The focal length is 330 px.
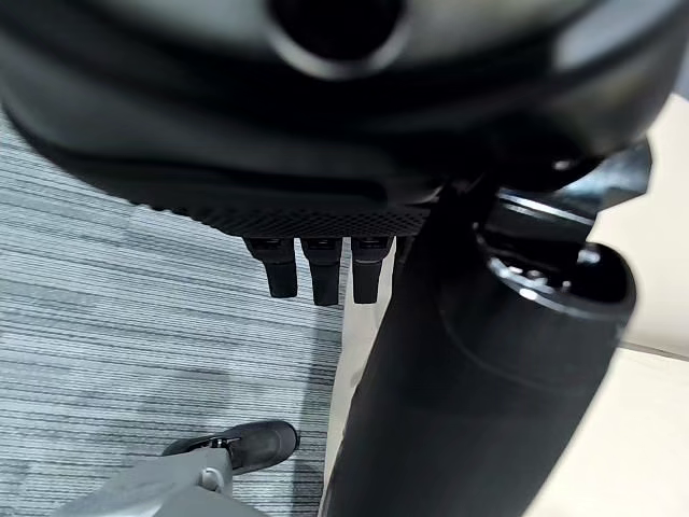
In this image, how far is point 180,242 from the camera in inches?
23.79

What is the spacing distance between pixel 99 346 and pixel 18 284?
0.527 ft

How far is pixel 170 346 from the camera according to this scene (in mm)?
561

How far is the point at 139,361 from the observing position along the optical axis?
54.4 cm

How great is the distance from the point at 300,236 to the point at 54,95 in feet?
0.194

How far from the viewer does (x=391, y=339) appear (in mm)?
74

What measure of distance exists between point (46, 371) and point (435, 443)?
26.87 inches

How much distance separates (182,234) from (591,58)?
67.3 centimetres

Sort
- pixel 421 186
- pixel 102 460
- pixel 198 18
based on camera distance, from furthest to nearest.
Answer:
pixel 102 460 → pixel 421 186 → pixel 198 18

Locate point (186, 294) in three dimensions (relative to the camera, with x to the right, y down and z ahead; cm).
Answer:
(-31.2, 4.2, 58.8)

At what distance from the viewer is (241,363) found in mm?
589

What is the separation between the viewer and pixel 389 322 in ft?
0.249

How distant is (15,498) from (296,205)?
2.345 feet

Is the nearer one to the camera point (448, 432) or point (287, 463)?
point (448, 432)

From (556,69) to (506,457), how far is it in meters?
0.069

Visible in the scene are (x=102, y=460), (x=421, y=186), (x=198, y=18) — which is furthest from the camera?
(x=102, y=460)

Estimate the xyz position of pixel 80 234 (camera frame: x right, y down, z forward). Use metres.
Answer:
(-0.483, -0.064, 0.563)

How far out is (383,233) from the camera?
0.313 ft

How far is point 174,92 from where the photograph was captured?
47mm

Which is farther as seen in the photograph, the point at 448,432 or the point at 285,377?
the point at 285,377

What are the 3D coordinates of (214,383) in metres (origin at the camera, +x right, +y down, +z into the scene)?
(-0.253, 0.196, 0.569)

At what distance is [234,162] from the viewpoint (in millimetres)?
55

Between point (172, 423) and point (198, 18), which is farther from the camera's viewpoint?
point (172, 423)
